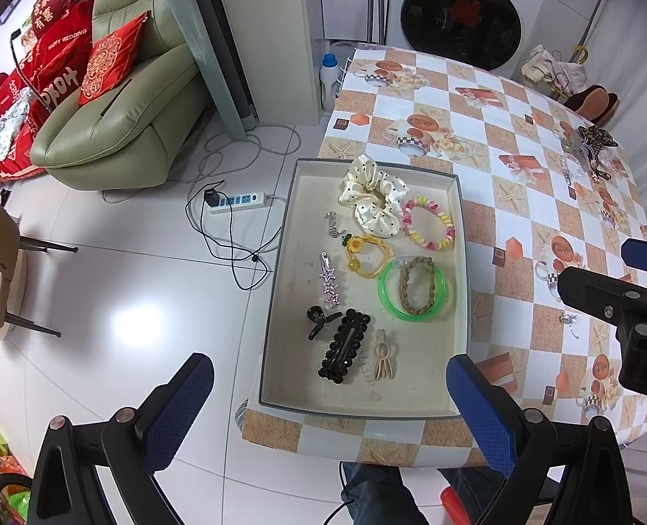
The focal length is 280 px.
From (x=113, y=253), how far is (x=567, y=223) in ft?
4.924

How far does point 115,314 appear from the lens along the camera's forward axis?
910 mm

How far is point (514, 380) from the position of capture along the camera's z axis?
0.266 metres

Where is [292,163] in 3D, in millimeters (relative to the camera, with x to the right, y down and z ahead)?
(-123, -398, 1068)

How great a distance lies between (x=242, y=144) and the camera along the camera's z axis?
1119 mm

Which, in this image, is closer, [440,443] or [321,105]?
[440,443]

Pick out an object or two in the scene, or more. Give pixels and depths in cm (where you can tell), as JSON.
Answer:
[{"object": "green bangle", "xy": [417, 290]}, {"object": "black flower barrette", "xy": [345, 346], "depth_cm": 28.2}, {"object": "sofa", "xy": [113, 124], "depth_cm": 59.3}, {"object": "power strip", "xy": [236, 201], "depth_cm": 99.5}, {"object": "yellow flower tie", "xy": [365, 256]}, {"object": "silver star clip", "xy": [329, 281], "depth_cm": 30.8}]

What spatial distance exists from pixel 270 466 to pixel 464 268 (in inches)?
33.13

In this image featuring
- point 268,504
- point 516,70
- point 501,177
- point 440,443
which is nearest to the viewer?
point 440,443

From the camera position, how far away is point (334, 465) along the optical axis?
707 millimetres

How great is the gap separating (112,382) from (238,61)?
134.3 centimetres

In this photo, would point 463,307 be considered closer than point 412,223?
Yes

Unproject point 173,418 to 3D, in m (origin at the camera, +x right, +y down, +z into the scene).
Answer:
(-0.048, 0.049, 0.070)

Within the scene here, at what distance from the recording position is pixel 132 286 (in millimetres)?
945

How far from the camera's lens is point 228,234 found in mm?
979

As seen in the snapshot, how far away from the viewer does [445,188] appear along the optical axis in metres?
0.348

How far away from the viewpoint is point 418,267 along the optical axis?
1.040 feet

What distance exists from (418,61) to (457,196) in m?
0.370
